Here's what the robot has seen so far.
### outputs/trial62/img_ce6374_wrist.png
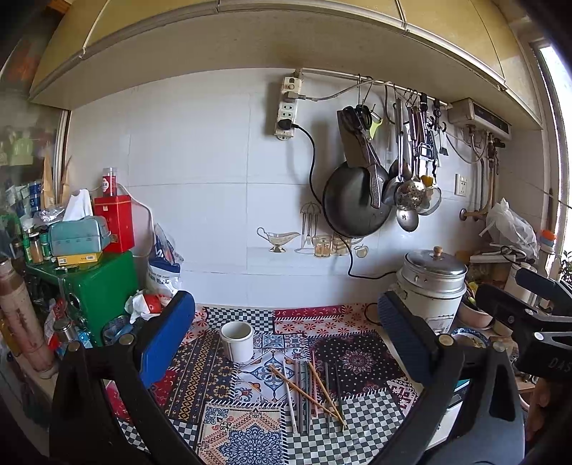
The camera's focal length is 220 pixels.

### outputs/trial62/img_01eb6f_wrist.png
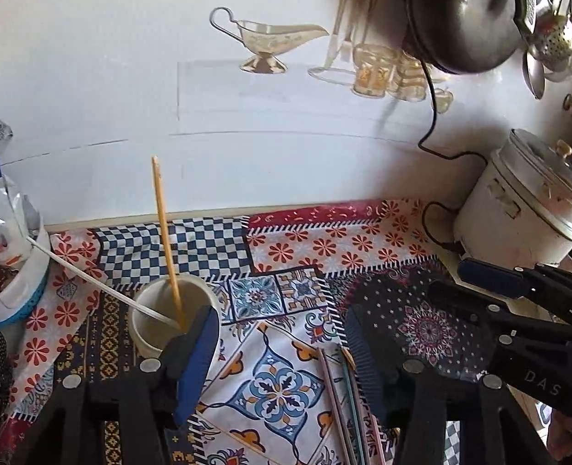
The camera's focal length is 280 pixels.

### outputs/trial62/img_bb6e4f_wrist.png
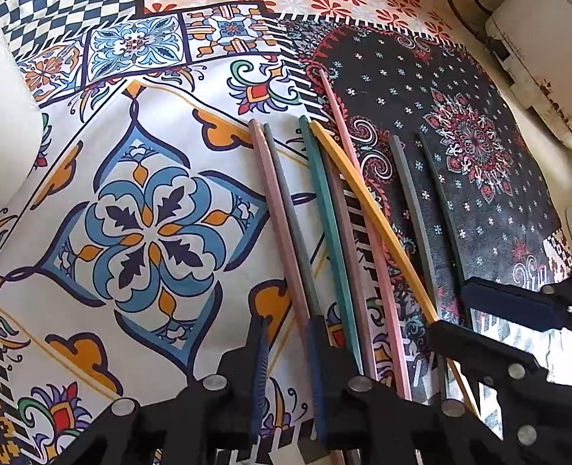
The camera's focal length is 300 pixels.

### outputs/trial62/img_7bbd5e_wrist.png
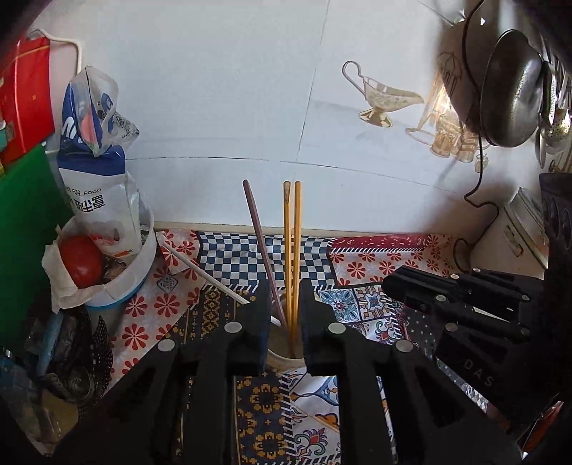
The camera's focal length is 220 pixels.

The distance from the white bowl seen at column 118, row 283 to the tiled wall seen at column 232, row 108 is 25.8 centimetres.
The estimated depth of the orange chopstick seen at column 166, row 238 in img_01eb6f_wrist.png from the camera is 25.8 centimetres.
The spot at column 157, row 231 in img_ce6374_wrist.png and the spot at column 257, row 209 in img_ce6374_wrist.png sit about 32.4 centimetres from each other.
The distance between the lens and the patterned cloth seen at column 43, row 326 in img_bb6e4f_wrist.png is 10.0 centimetres.
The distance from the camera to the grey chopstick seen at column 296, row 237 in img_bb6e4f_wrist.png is 14.1 centimetres.
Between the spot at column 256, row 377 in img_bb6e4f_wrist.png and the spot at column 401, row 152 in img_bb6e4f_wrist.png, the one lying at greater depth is the spot at column 401, row 152 in img_bb6e4f_wrist.png.
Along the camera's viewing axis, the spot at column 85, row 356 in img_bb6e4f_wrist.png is 10.3 centimetres out.
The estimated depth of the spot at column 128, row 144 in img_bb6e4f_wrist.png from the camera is 13.5 centimetres.
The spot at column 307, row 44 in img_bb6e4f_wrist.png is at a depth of 18.9 centimetres.
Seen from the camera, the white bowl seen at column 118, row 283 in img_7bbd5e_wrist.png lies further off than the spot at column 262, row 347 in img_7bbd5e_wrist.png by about 12.9 centimetres.
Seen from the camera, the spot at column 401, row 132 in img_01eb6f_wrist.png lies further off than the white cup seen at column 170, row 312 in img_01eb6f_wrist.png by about 13.0 centimetres.
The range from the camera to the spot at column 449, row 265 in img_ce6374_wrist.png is 53.2 centimetres.
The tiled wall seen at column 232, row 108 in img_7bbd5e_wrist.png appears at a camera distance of 24.0 centimetres.
